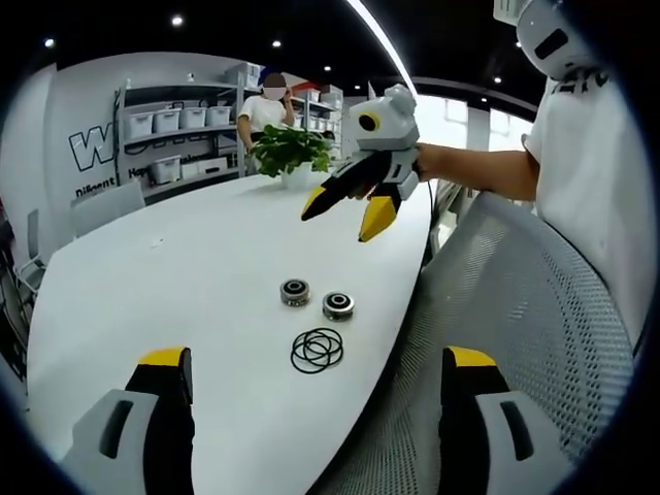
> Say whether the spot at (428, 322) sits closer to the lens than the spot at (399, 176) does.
No.
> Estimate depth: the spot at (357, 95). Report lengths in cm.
Its depth is about 483.0 centimetres.
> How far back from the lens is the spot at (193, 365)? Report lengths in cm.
I'd estimate 19.1 centimetres.
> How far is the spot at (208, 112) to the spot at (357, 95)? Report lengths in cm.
Close to 466.0 centimetres.
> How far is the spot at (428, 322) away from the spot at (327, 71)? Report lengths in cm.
Straight line: 522.2 centimetres.
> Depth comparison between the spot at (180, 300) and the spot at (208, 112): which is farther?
The spot at (208, 112) sits farther back.
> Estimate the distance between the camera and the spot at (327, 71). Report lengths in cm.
Around 356.4 centimetres.
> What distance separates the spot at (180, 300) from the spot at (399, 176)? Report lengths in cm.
~35.3 centimetres
